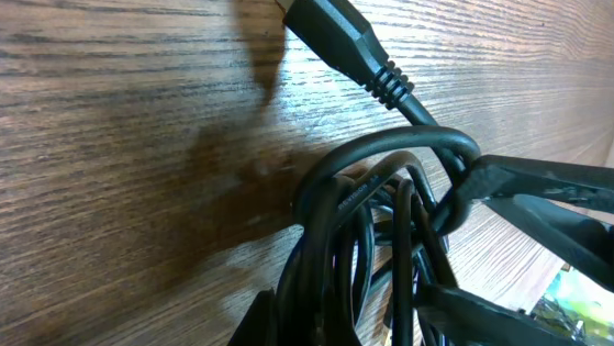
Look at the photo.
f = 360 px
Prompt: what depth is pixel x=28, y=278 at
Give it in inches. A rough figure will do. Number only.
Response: 3

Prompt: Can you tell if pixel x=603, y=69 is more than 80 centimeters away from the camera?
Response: no

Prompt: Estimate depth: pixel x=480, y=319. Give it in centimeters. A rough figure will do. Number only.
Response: 7

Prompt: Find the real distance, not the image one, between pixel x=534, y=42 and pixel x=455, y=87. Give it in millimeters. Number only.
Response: 111

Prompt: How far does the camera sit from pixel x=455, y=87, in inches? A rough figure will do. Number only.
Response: 7

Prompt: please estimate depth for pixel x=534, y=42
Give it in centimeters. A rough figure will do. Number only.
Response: 25

